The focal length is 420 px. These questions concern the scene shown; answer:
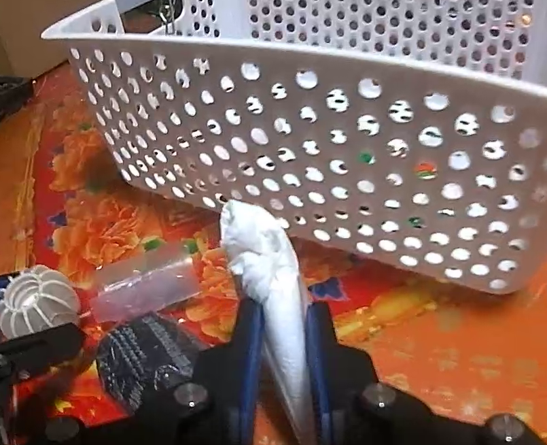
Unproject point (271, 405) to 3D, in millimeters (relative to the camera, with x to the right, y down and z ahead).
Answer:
(-1, 80, 172)

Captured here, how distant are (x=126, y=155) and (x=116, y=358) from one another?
138 millimetres

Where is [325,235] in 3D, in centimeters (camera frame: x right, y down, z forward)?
(2.7, 0.7, 21.3)

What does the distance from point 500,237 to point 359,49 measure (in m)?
0.225

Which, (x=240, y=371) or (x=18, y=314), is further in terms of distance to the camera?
(x=18, y=314)

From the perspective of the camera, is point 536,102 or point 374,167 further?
point 374,167

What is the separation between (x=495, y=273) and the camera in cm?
17.5

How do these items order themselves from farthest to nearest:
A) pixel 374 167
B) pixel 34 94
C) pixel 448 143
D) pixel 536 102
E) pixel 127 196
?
pixel 34 94
pixel 127 196
pixel 374 167
pixel 448 143
pixel 536 102

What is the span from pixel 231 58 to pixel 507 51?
234 millimetres

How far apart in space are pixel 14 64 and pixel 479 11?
525mm

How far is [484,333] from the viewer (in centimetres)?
18.5

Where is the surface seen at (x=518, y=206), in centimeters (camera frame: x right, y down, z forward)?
(9.5, -0.5, 14.2)

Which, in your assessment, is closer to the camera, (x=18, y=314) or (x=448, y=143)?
(x=448, y=143)

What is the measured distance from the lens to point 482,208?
0.153 m

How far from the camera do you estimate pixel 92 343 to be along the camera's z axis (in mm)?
201

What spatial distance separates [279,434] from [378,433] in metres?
0.107

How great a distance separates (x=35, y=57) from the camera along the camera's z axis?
0.463 meters

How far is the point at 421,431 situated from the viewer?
0.064 metres

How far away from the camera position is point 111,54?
181mm

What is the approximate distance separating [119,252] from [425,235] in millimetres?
178

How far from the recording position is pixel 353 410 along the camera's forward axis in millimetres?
75

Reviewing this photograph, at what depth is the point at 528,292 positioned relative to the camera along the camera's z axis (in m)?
0.197

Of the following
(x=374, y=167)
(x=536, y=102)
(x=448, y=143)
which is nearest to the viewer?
(x=536, y=102)
